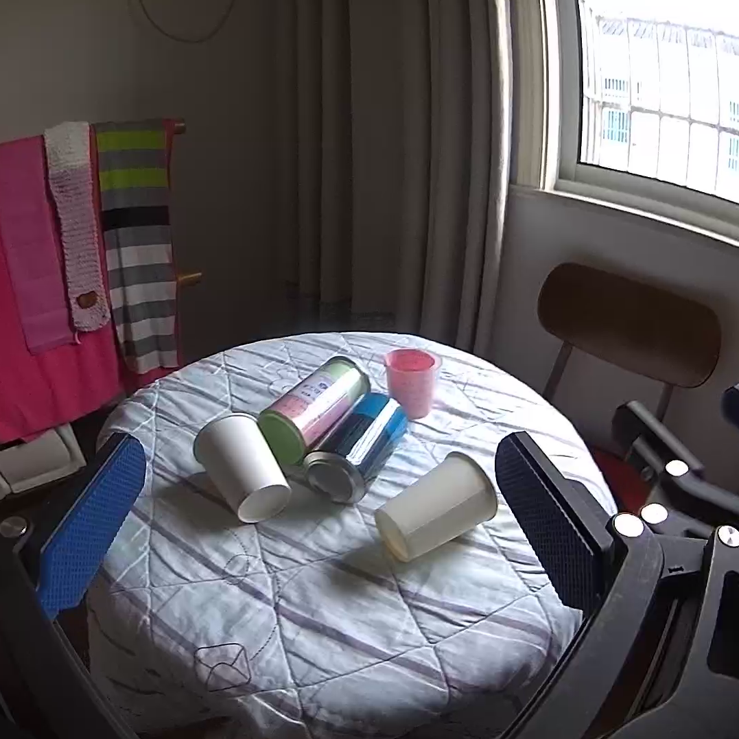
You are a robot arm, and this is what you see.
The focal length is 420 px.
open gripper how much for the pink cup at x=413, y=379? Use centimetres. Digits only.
5.8
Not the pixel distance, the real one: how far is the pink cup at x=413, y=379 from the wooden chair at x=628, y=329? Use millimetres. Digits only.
608
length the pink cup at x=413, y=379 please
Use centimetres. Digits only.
9.1
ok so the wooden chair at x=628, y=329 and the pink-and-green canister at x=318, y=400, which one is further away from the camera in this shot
wooden chair
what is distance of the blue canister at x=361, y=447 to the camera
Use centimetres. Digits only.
37.3
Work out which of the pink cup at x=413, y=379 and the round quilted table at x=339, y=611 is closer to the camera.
round quilted table
